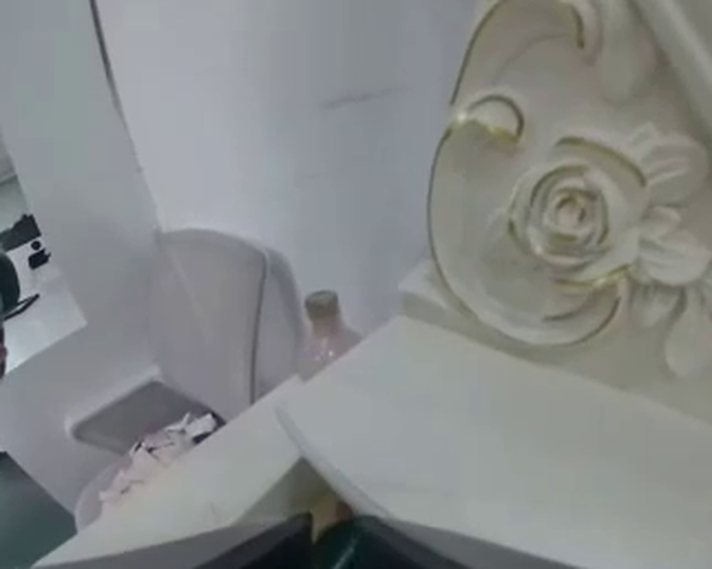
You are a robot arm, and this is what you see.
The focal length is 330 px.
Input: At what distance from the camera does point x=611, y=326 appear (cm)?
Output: 15.3cm.
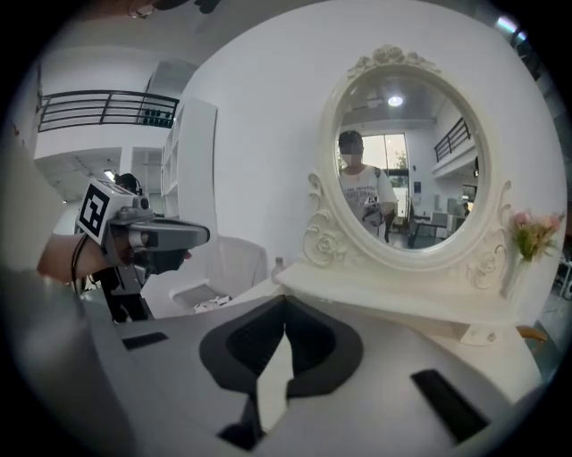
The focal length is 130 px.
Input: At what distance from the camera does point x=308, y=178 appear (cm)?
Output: 41.1cm.
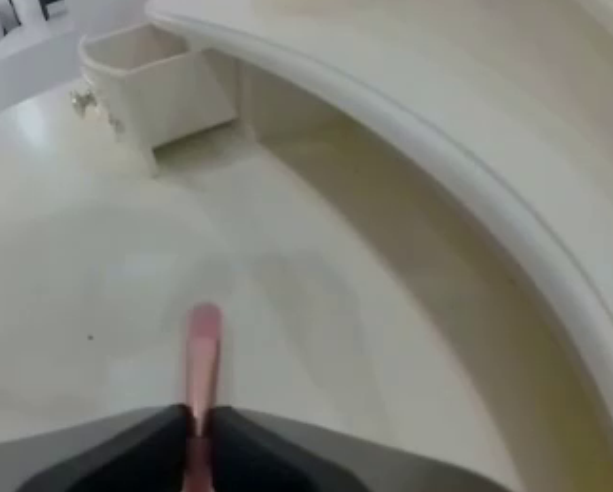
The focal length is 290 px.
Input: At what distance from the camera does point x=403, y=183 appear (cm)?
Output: 21.9cm.
